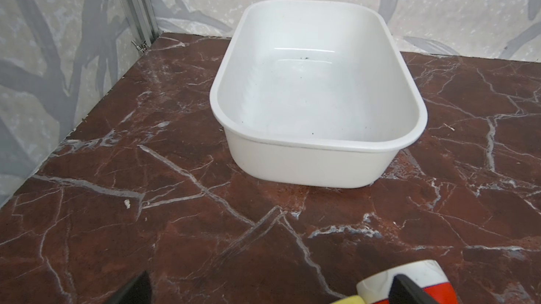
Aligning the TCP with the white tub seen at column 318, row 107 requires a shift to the right.
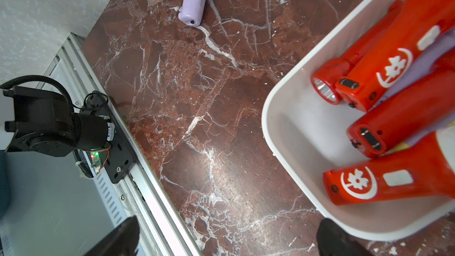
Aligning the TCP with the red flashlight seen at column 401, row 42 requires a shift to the right.
